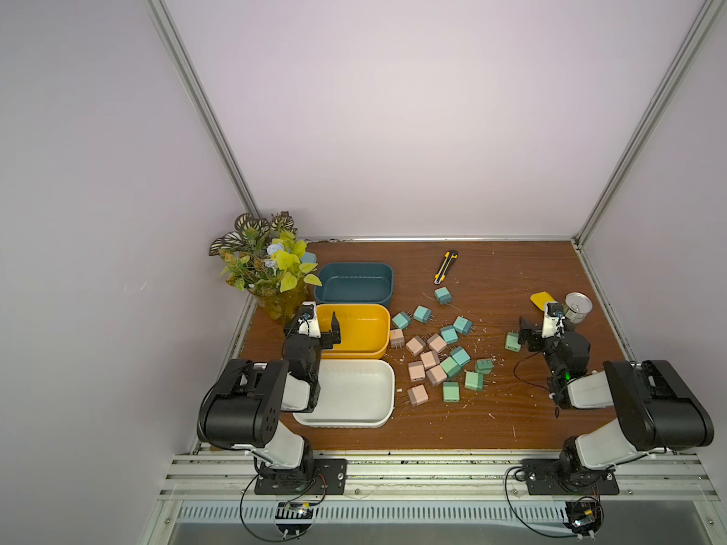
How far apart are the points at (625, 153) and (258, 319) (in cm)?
122.4
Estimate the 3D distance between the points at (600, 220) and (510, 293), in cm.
42.4
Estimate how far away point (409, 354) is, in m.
0.94
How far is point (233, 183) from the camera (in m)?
1.03
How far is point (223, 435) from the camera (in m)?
0.45
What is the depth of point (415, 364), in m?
0.90
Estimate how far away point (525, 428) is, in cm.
82.7
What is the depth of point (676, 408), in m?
0.46
